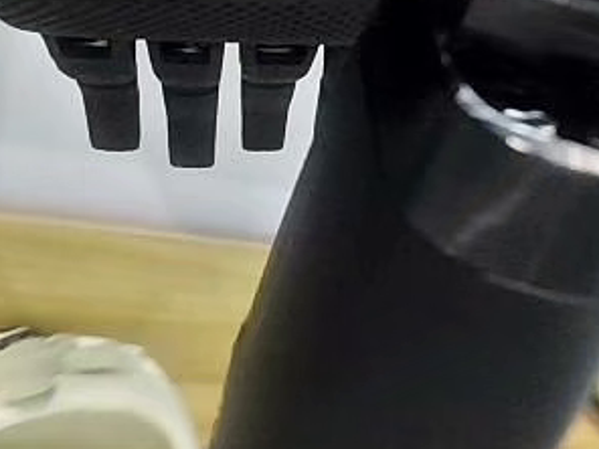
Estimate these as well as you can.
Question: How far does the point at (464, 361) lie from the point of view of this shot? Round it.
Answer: about 6 cm

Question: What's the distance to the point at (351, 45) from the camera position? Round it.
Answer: about 7 cm

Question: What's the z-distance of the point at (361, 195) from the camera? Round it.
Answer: about 6 cm

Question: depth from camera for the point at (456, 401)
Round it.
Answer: about 7 cm

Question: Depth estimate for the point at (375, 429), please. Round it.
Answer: about 7 cm

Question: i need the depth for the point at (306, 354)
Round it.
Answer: about 7 cm

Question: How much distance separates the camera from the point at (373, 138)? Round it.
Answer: about 6 cm

